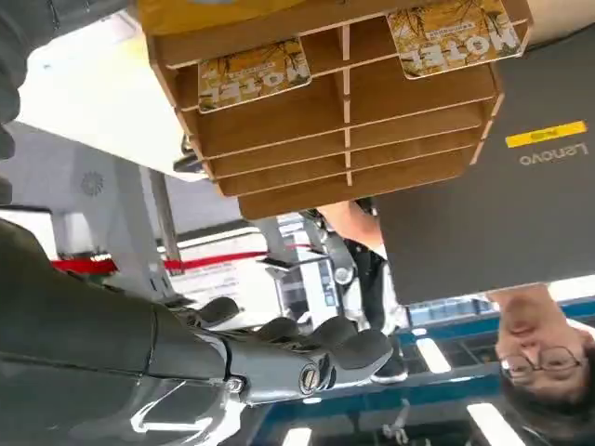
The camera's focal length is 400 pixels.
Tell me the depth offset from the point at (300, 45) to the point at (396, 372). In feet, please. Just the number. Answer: 7
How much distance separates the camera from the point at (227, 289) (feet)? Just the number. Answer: 25
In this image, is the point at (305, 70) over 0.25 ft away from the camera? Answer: Yep.
